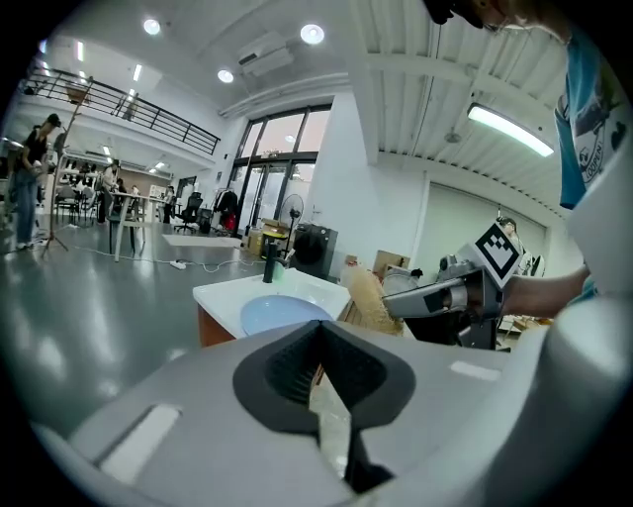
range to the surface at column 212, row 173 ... 165.0 inches
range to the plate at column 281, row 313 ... 16.3 inches
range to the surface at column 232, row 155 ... 162.8 inches
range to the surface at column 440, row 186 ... 87.9 inches
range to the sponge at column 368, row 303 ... 6.6 inches
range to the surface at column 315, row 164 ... 132.0 inches
